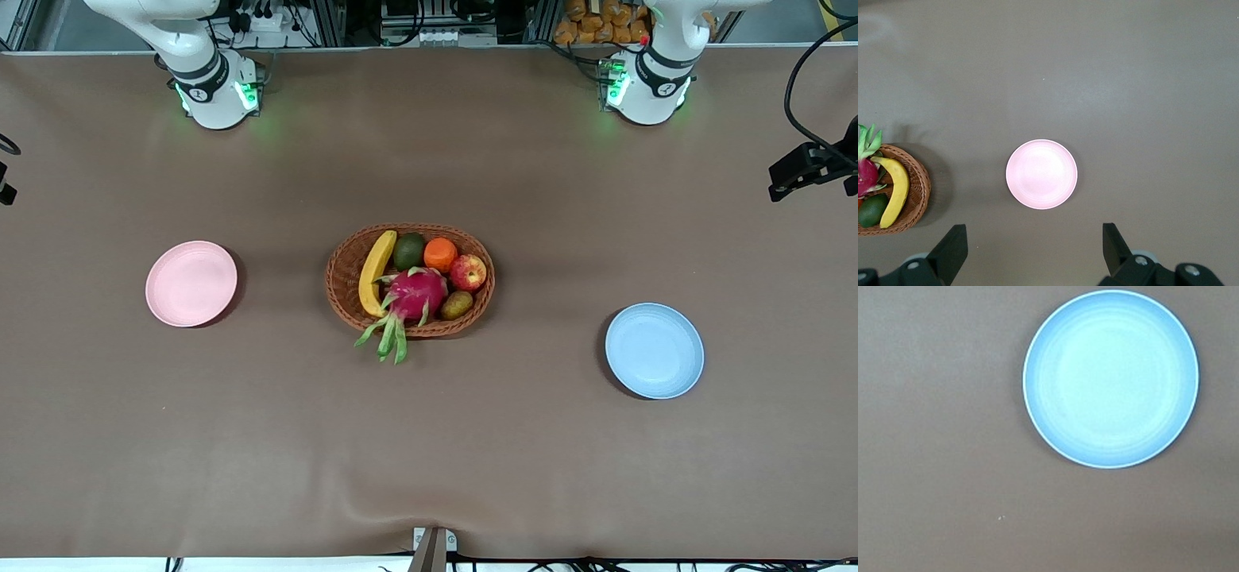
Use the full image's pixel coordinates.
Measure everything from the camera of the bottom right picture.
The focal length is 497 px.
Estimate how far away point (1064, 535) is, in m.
0.63
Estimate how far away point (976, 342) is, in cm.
58.8
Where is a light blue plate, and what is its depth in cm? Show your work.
Location: (1110, 379)
Endpoints: (1111, 290), (1111, 469)
Span in pixels = 469 − 290 = 179 px
Physical span ≈ 20.2 cm
Depth = focal length × physical span ÷ span in pixels = 497 × 20.2 ÷ 179 = 56.1 cm
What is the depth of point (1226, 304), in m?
0.56
